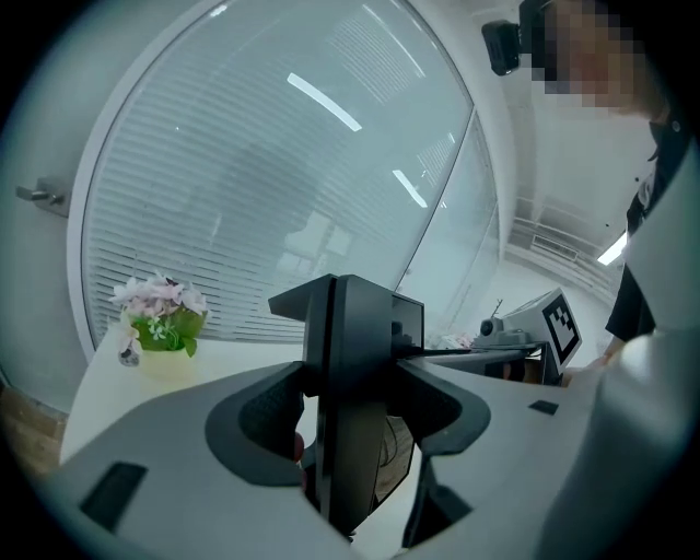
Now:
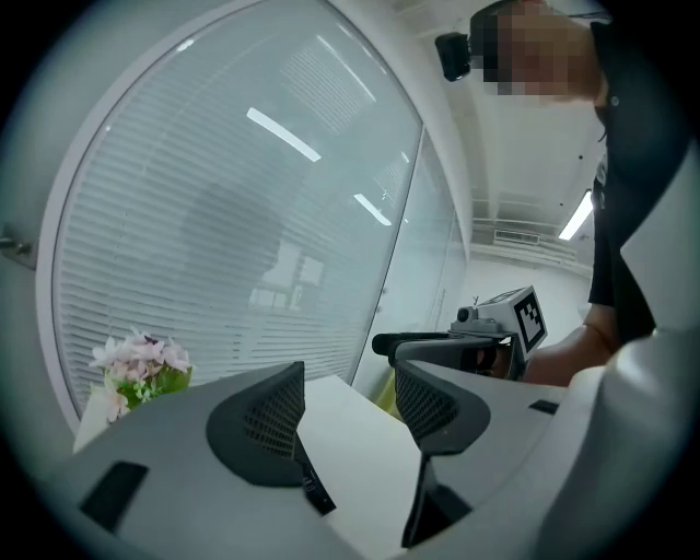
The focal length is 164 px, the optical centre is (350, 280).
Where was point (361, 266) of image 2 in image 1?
[389, 243]
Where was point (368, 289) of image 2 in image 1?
[392, 268]
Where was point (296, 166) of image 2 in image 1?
[336, 133]
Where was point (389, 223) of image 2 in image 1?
[425, 205]
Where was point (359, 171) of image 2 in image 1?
[400, 145]
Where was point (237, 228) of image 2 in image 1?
[271, 188]
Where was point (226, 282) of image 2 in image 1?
[255, 240]
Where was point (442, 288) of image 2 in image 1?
[468, 282]
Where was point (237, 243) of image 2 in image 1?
[270, 203]
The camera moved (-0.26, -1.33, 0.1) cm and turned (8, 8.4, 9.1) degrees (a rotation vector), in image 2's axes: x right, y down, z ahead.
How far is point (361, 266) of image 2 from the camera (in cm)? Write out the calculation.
In image 1: (389, 243)
Lens distortion: small
Corrected for the turn = (389, 243) rotated by (-8, -8.4, -9.1) degrees = (360, 263)
Parallax in y = 263 − 266 = -3 px, too small to triangulate
Depth ≈ 68.9 cm
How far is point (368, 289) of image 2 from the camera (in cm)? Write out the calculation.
In image 1: (392, 268)
Lens distortion: small
Corrected for the turn = (392, 268) rotated by (-8, -8.4, -9.1) degrees = (367, 286)
Parallax in y = 286 − 289 = -3 px, too small to triangulate
Depth ≈ 74.4 cm
